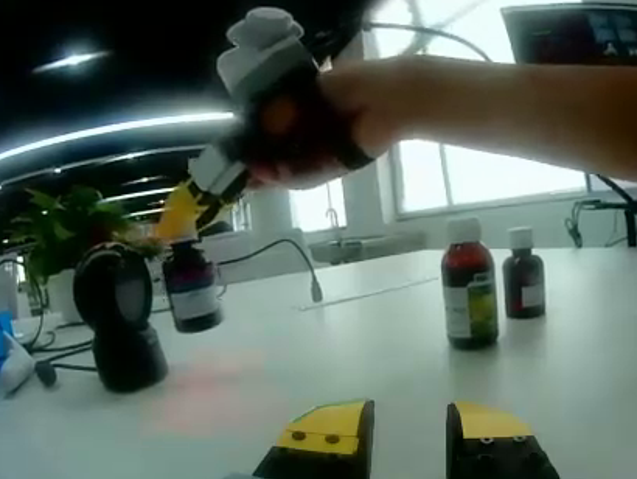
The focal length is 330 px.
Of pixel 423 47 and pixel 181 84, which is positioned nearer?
pixel 423 47

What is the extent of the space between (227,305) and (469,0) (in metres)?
1.92

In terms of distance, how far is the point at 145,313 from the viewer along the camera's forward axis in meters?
0.30

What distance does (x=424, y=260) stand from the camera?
35.87 inches

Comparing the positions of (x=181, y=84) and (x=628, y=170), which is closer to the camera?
(x=628, y=170)

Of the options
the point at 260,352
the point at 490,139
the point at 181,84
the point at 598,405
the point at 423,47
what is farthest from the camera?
the point at 181,84

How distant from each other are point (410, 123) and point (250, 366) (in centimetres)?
25.2

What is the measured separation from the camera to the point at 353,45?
245.1cm

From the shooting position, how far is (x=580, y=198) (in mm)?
1013

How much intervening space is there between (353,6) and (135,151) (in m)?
2.88

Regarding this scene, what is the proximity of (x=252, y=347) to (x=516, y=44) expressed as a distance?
1045 millimetres

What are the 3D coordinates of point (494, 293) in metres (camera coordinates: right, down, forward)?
(0.146, 0.044, 0.245)

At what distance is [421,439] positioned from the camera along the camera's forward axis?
144 millimetres

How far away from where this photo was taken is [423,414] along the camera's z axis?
16.7 cm

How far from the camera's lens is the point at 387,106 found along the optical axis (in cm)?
20.1

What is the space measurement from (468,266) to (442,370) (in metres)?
0.09

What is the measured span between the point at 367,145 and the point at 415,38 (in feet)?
7.06

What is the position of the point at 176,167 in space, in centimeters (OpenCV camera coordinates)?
(-208.6, -104.2, 438.4)

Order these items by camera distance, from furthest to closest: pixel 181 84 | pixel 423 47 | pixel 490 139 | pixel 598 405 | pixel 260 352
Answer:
pixel 181 84
pixel 423 47
pixel 260 352
pixel 490 139
pixel 598 405

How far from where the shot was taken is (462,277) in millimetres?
247

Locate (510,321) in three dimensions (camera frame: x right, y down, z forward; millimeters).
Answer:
(192, 82, 287)

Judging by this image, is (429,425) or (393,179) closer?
(429,425)

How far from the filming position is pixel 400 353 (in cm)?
27.0
